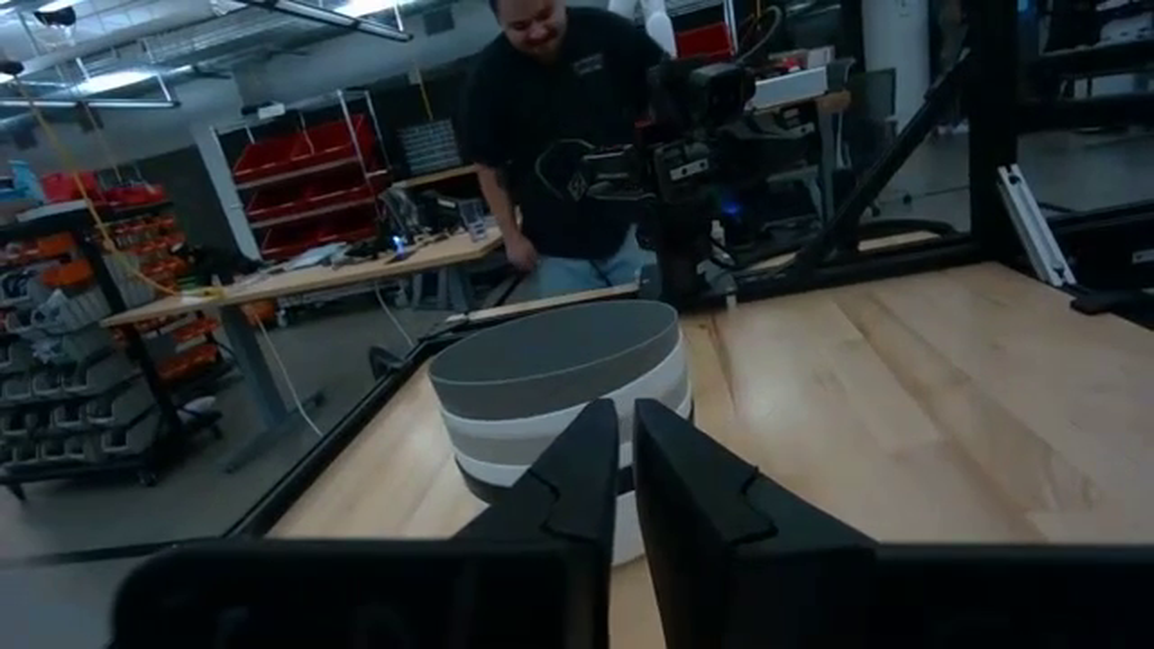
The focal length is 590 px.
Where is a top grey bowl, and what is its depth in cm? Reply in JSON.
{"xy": [547, 341], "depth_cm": 42.2}
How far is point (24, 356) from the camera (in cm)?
266.6
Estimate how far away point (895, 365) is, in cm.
50.6
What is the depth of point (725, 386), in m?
0.538
